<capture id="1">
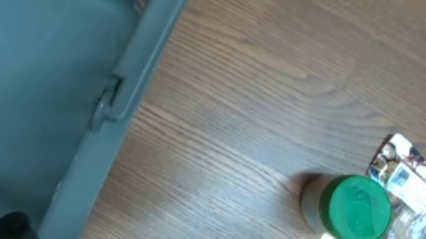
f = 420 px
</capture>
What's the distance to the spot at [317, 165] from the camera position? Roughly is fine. The distance from the camera to the spot at [317, 165] is 19 inches.
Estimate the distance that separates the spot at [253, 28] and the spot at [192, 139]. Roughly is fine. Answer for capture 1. The segment joining the spot at [253, 28] and the spot at [192, 139] has a length of 6 inches.
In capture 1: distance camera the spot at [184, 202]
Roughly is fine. Seen from the camera, the spot at [184, 202] lies at a depth of 18 inches.
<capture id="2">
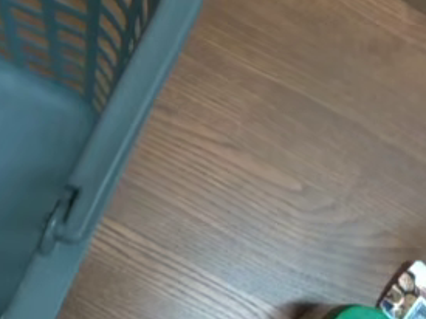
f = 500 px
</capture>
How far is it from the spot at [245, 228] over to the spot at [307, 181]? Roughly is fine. Going straight from the spot at [245, 228] to the spot at [307, 181] covers 3 inches.
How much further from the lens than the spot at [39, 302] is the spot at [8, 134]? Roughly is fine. Subtracting the depth of the spot at [39, 302] from that of the spot at [8, 134] gives 11 inches.
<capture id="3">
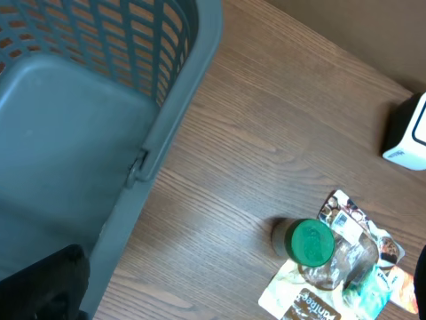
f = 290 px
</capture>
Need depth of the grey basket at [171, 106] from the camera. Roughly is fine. The range from the camera to the grey basket at [171, 106] is 8 inches.
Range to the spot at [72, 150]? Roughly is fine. The range from the camera to the spot at [72, 150] is 17 inches.
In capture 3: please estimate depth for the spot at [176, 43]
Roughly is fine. The spot at [176, 43] sits 12 inches from the camera.
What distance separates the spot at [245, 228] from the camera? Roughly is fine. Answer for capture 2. The range from the camera to the spot at [245, 228] is 19 inches.
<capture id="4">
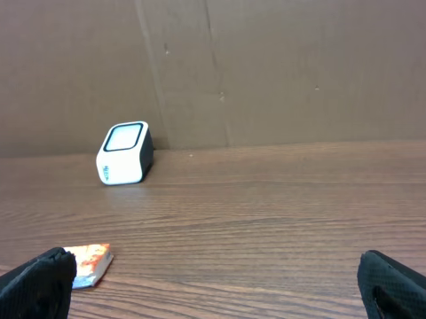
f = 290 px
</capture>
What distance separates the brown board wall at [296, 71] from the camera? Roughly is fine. The camera is separated from the brown board wall at [296, 71] by 22 inches.
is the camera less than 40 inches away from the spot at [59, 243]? Yes
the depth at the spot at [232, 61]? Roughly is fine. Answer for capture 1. The distance from the camera to the spot at [232, 61] is 19 inches.
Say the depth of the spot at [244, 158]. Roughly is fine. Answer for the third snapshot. The distance between the lens and the spot at [244, 158] is 19 inches.
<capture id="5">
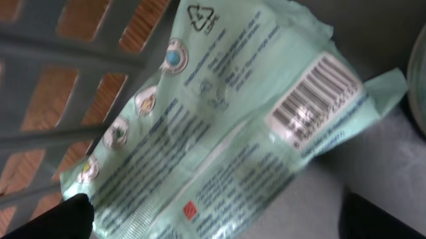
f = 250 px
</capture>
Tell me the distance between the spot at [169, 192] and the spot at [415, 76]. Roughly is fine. Measured point to point, the spot at [169, 192] and the spot at [415, 76] are 3 inches apart.
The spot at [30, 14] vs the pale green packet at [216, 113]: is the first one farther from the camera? No
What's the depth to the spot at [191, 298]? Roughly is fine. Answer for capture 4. The distance from the camera to the spot at [191, 298] comes out to 12 inches.
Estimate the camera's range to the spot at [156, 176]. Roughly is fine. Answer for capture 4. The spot at [156, 176] sits 23 inches from the camera.
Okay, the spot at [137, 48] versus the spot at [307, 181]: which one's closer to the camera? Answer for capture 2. Out of the spot at [137, 48] and the spot at [307, 181], closest to the camera is the spot at [137, 48].
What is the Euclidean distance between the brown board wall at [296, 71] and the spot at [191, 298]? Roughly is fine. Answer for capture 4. The estimated distance from the spot at [191, 298] to the brown board wall at [296, 71] is 17 inches.
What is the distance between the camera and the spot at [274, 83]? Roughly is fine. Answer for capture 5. The distance from the camera to the spot at [274, 83] comes out to 3 inches.
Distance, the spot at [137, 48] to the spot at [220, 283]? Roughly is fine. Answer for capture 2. The Euclidean distance from the spot at [137, 48] to the spot at [220, 283] measures 12 inches.
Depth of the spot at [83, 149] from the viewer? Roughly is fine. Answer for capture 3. The scene depth at the spot at [83, 149] is 17 inches.
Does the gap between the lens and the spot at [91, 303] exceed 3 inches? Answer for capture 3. Yes
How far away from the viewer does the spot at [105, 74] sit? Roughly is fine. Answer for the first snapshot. The spot at [105, 74] has a depth from the camera of 18 inches.
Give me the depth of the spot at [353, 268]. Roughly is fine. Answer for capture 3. Looking through the camera, the spot at [353, 268] is about 18 inches away.
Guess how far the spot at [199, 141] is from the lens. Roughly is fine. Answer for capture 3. Measured from the camera, the spot at [199, 141] is 19 inches away.
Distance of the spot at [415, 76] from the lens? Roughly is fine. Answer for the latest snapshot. Along the camera's viewing axis, the spot at [415, 76] is 3 inches out.
